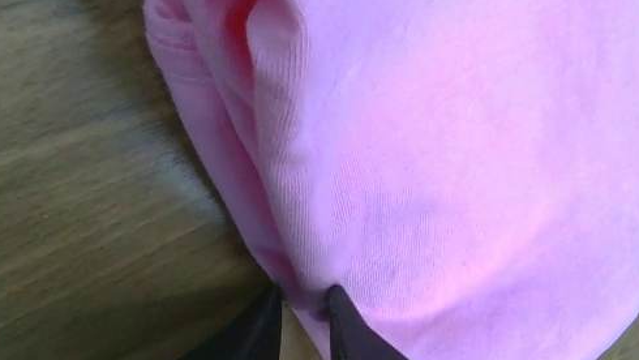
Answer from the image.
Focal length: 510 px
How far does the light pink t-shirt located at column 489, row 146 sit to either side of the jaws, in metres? Right 0.057 m
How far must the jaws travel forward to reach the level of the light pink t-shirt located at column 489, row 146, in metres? 0.038 m
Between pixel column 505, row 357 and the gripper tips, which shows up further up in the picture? The gripper tips
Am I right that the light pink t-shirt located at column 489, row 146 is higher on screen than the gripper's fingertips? Yes
